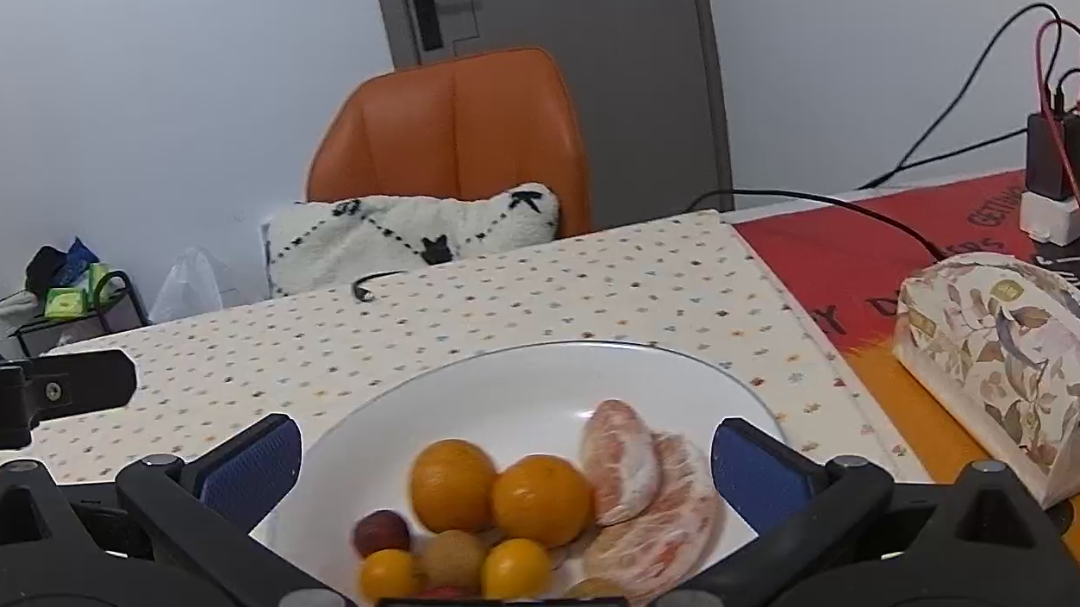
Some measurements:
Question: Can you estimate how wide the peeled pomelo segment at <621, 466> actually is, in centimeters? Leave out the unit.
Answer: 3

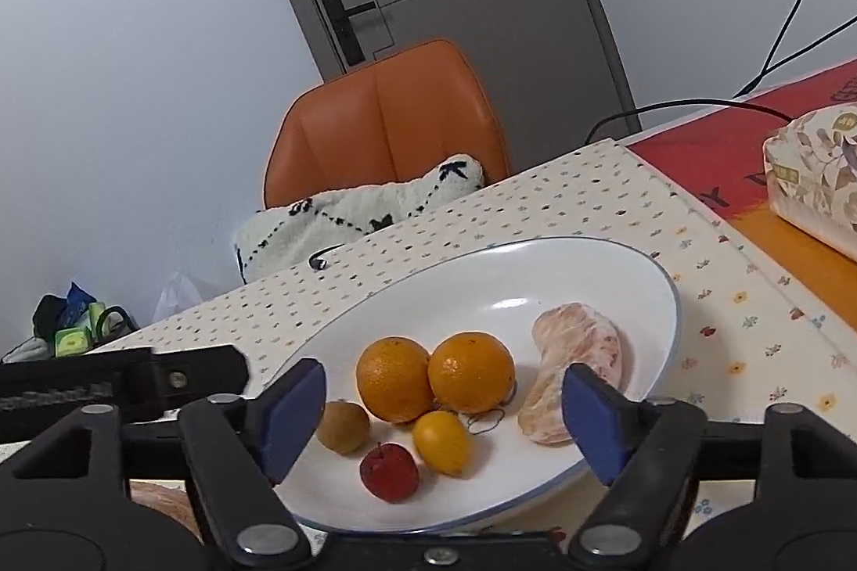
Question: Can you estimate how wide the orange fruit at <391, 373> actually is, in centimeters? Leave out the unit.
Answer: 3

